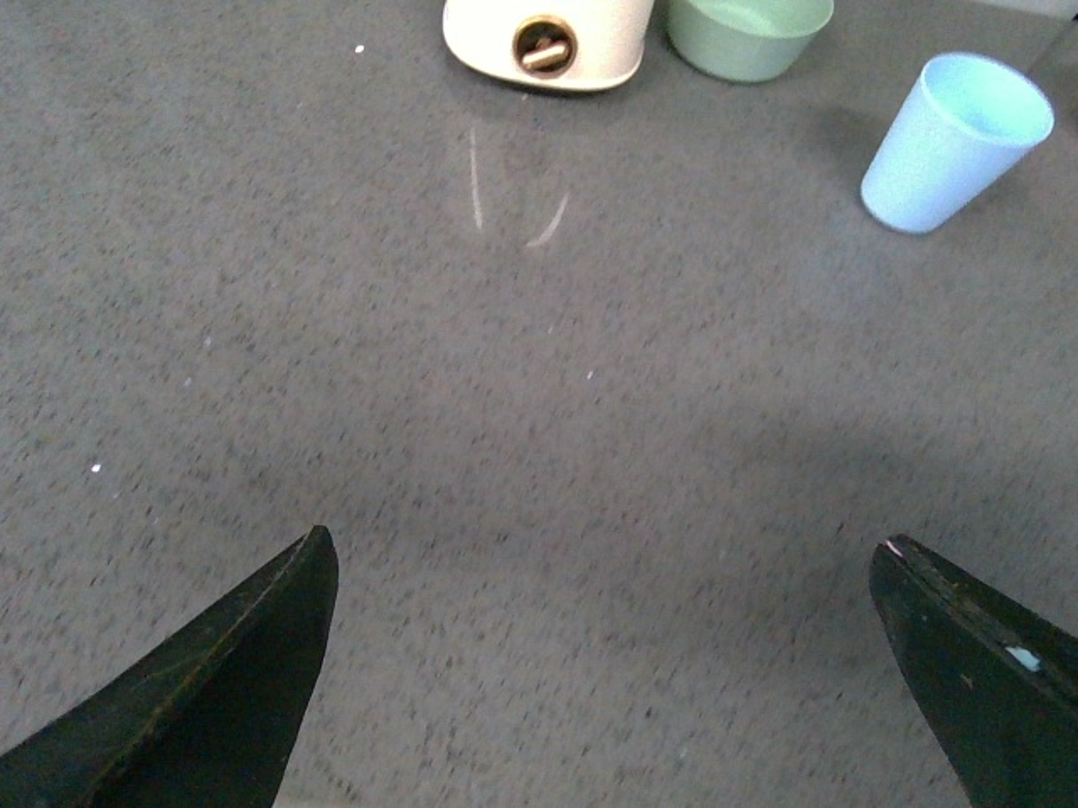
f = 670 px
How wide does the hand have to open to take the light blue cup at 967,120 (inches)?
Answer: 2.6
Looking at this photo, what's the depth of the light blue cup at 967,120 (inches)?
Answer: 16.3
